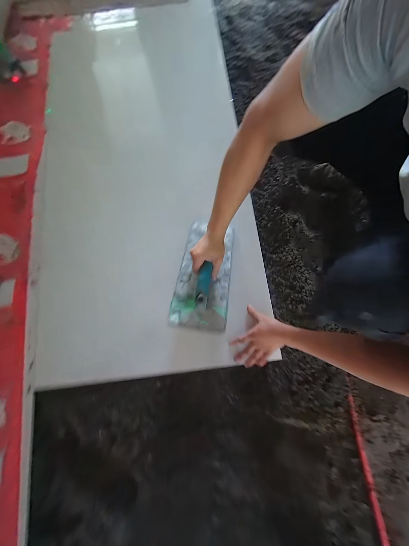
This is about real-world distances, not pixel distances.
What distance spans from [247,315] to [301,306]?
170mm

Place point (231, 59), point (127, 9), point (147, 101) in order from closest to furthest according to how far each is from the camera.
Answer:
1. point (231, 59)
2. point (127, 9)
3. point (147, 101)

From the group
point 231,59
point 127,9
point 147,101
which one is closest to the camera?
point 231,59

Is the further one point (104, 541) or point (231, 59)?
point (231, 59)

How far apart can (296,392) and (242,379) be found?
153 millimetres

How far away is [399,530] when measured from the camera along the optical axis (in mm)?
485

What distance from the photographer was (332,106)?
202 millimetres

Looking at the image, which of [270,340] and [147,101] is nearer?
[270,340]

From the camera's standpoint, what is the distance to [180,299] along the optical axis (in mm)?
445

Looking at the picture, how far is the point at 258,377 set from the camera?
52.0 centimetres

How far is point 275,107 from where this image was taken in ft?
0.868

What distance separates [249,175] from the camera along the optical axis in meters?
0.367

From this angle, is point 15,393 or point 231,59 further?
point 231,59

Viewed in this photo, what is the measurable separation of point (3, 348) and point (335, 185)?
1.208m

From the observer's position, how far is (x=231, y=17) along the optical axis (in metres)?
0.847

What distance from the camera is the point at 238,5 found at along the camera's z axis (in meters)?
0.877

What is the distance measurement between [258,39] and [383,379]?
54.28 inches

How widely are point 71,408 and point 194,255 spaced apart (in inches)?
22.65

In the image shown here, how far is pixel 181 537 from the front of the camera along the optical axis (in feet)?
1.703

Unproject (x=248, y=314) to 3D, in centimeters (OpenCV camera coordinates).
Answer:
(13.4, 12.6, 52.8)

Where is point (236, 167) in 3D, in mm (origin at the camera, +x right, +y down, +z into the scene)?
(67, -215, 358)

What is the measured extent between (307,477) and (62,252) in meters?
1.034

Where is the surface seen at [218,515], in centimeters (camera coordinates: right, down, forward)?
(3.6, 60.3, 44.1)
